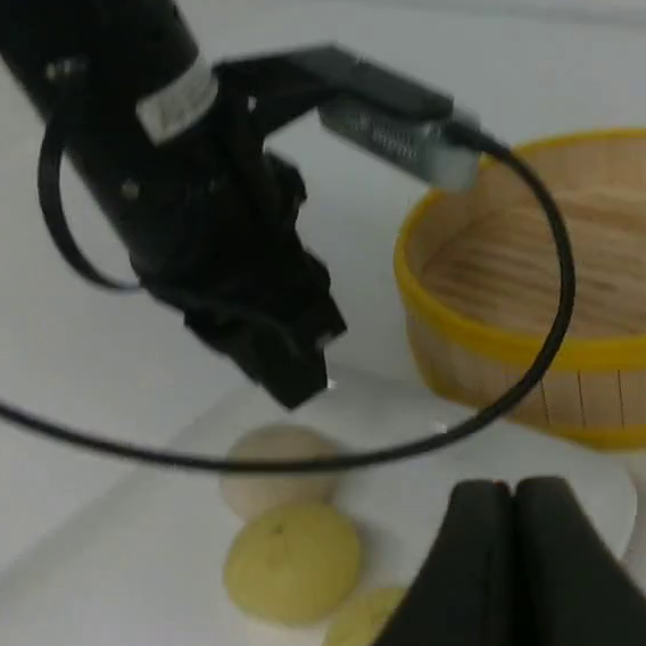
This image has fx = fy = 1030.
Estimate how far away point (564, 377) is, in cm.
44.4
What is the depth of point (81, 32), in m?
0.300
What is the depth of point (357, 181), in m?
0.713
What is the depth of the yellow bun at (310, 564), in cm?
40.1
